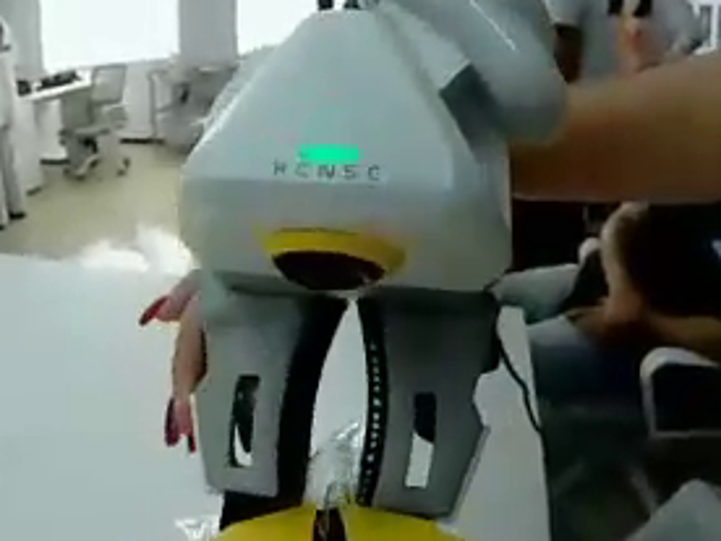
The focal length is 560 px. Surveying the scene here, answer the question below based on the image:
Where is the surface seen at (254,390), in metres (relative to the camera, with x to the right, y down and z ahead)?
(-0.029, 0.033, 0.149)

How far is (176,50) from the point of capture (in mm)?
4580

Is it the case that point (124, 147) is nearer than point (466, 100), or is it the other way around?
point (466, 100)

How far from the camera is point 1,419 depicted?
532 mm

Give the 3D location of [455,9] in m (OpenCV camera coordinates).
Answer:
(0.020, -0.054, 0.105)

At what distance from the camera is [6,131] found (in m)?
3.006

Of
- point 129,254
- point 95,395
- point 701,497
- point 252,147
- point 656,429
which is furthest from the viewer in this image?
point 129,254

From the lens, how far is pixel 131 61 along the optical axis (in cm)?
460.2

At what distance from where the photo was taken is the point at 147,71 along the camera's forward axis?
4.570m

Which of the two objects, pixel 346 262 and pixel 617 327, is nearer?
pixel 346 262

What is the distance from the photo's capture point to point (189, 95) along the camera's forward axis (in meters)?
4.558

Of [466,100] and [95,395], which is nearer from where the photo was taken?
[466,100]

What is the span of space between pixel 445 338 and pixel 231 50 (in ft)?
16.177

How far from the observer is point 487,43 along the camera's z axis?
0.346 ft

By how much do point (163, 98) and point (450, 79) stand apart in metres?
5.075

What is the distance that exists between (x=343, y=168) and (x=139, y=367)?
2.084 ft

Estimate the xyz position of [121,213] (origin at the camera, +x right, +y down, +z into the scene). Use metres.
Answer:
(-1.577, -0.373, 3.408)

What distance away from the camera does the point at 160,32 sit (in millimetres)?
4523

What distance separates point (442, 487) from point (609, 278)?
1116mm

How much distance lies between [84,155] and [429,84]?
471.5cm

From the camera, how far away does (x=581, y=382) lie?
1081 mm

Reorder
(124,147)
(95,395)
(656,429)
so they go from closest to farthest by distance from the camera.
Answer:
(95,395)
(656,429)
(124,147)

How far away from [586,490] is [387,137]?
1.421 metres
